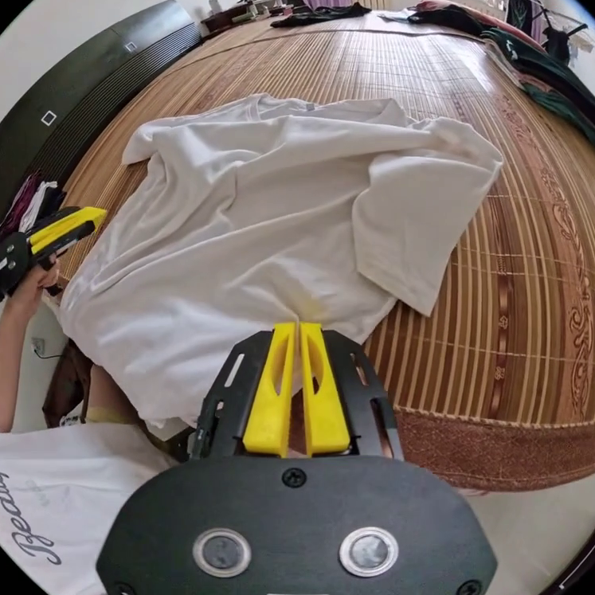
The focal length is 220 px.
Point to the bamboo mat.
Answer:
(538,241)

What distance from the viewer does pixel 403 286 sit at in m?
0.194

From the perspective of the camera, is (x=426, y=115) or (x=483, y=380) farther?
(x=426, y=115)

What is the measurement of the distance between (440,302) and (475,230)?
99 millimetres

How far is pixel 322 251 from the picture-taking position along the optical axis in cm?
23.1

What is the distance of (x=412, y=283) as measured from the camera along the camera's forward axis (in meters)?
0.191

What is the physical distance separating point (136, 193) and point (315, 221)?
375 mm

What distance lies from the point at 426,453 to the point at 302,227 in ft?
0.854

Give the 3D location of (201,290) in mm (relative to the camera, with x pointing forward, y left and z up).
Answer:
(254, 115, 9)

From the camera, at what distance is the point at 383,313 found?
197 millimetres

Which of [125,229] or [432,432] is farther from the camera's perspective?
[125,229]

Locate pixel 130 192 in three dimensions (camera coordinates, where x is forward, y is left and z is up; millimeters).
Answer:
(371, 358, 226)

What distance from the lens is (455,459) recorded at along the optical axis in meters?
0.139

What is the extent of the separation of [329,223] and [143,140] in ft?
1.549

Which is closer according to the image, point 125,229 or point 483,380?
point 483,380

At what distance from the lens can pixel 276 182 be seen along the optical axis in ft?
0.902

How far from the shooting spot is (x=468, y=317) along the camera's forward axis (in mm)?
177

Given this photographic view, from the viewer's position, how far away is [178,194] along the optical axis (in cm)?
30.6
